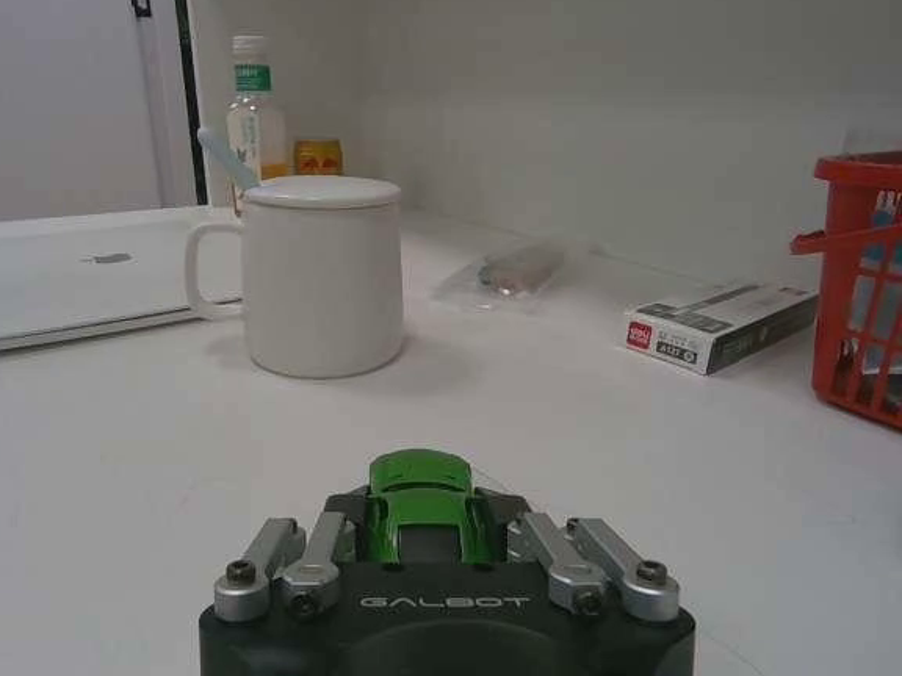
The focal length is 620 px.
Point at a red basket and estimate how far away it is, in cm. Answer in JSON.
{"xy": [863, 288], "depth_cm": 27.4}
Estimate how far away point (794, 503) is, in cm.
23.4
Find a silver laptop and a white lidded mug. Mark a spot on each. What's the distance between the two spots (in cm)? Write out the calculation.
Silver laptop: at (74, 277), depth ≈ 47.6 cm
White lidded mug: at (324, 277), depth ≈ 31.3 cm
Offset in the image plane ≈ 21.5 cm
Depth offset = 47.6 − 31.3 = 16.3 cm
Distance = √(offset in the image plane² + depth offset²) = √(21.5² + 16.3²) = 27.0 cm
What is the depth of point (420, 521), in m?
0.183
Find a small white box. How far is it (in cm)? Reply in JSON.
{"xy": [717, 321], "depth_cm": 35.8}
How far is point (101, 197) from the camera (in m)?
2.056
